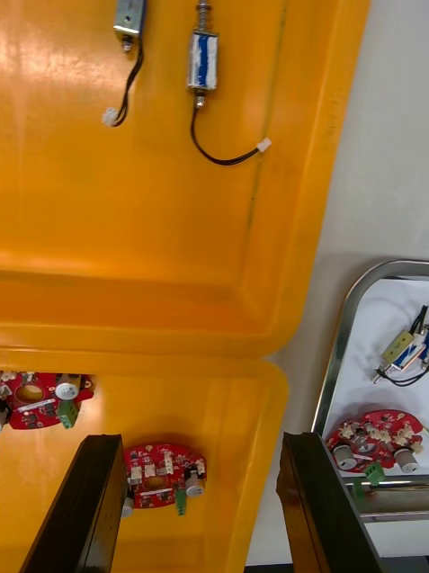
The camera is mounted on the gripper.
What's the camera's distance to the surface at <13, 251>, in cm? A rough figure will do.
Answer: 23
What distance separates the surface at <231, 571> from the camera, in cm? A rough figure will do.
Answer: 28
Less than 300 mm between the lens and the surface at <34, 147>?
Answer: yes
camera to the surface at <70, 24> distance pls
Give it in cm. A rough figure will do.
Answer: 19
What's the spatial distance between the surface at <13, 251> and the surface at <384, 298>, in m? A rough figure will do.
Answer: 0.28
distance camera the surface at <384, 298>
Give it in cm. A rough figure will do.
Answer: 29
